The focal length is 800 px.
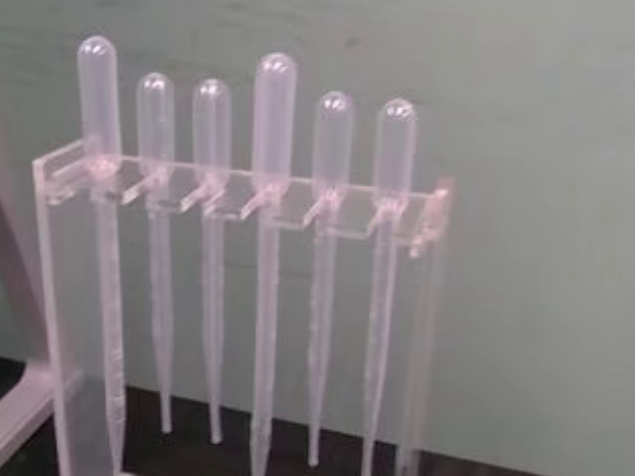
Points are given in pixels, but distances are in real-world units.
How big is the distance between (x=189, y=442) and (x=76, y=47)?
45.8cm

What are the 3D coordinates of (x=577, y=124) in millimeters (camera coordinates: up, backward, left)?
(93, -659, -212)

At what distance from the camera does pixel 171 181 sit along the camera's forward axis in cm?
30.5

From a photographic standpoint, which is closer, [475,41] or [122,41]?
[475,41]

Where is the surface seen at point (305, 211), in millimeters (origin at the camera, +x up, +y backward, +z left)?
(10, -294, 5)

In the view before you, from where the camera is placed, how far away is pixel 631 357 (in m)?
0.728

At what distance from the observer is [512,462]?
79.8 centimetres

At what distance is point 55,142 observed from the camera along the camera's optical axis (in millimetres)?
805

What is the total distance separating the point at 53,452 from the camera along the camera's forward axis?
43.4 centimetres

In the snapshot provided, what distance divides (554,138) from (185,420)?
0.388 meters

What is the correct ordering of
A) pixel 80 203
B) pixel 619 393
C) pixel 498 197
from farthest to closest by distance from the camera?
pixel 619 393
pixel 498 197
pixel 80 203

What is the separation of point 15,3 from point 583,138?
1.758 feet

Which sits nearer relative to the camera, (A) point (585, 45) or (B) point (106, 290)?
(B) point (106, 290)

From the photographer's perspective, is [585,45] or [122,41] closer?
[585,45]

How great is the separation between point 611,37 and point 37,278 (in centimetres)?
46.4

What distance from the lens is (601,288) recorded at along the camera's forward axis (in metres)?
0.709

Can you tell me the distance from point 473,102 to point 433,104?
0.112 feet

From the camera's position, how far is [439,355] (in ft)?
2.534

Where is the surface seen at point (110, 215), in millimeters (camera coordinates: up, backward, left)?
(9, -328, 85)

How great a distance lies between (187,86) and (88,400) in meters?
0.443

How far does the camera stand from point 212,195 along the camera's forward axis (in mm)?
305

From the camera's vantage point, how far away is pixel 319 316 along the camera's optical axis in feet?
1.079

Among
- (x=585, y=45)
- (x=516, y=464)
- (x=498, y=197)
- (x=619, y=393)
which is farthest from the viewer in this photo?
(x=516, y=464)
